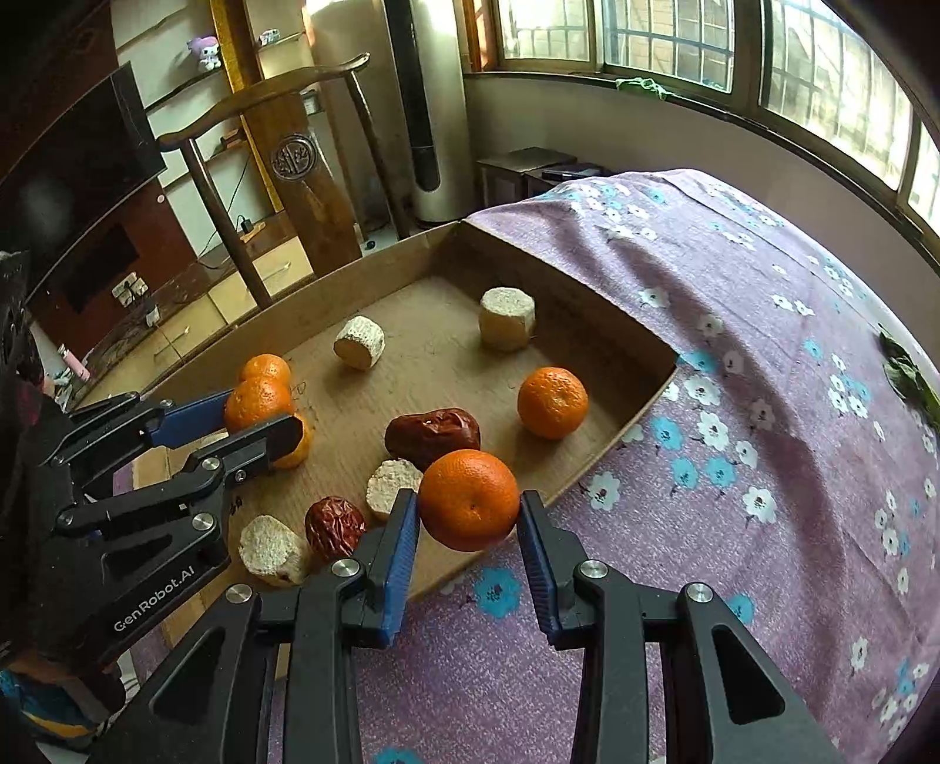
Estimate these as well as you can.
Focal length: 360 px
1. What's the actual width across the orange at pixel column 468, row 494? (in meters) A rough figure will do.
Approximately 0.03 meters.
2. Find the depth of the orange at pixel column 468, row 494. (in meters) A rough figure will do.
Approximately 0.11 meters.
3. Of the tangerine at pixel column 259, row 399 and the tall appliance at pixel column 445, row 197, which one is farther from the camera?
The tall appliance.
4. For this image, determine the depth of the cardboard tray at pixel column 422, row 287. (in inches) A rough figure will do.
Approximately 11 inches.
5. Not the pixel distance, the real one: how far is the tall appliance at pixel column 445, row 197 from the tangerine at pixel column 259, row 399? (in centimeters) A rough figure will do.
Approximately 188 centimeters.
